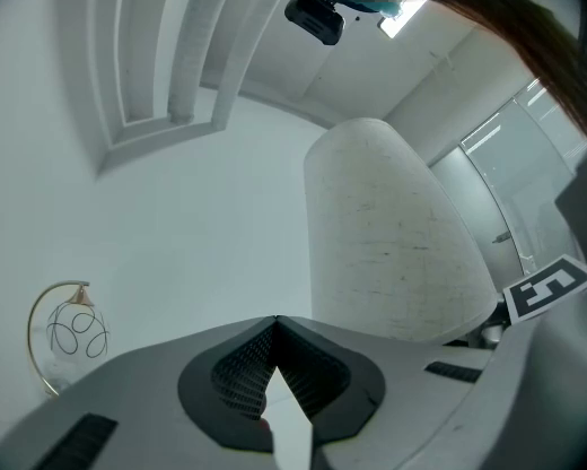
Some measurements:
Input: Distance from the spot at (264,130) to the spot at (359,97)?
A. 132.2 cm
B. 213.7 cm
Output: B.
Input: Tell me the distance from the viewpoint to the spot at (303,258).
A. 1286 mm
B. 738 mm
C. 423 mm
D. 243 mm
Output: B.
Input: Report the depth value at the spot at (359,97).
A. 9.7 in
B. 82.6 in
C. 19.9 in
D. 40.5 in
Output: B.
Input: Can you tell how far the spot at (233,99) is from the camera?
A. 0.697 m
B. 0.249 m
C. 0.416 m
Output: A.
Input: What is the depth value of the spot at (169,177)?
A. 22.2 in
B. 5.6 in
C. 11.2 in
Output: A.
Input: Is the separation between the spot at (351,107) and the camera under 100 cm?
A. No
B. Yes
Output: A.
